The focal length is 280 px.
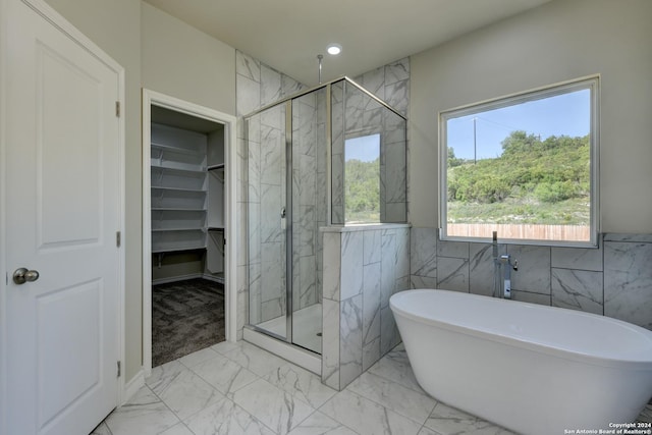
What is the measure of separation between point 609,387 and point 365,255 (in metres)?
1.47

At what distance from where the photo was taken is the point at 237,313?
2.76 metres

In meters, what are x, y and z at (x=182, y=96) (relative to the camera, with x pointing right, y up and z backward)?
(-1.22, 1.03, -2.34)

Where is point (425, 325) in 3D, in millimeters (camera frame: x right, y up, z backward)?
(630, -685, -1748)

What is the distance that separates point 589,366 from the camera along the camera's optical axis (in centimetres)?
129

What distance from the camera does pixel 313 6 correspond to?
218 centimetres

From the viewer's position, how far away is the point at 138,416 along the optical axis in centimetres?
170

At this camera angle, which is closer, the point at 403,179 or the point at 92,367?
the point at 92,367

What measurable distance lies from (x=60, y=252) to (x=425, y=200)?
9.00 ft

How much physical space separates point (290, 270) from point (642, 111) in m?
2.89

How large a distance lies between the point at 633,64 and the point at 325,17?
2226mm

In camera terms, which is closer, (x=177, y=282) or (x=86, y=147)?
(x=86, y=147)

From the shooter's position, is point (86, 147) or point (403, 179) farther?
point (403, 179)

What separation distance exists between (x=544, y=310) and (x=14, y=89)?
3194mm

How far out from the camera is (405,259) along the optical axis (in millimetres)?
2816

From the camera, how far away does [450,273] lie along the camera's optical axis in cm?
262

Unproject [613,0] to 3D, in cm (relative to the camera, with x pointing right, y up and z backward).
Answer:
(201, 152, -193)

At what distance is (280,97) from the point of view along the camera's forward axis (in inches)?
128

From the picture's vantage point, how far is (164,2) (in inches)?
83.8

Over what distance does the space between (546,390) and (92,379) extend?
8.06 ft

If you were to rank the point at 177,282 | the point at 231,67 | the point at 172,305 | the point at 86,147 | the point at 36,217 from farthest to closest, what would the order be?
the point at 177,282 → the point at 172,305 → the point at 231,67 → the point at 86,147 → the point at 36,217

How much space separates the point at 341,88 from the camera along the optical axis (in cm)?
221

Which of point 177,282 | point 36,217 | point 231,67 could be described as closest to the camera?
point 36,217
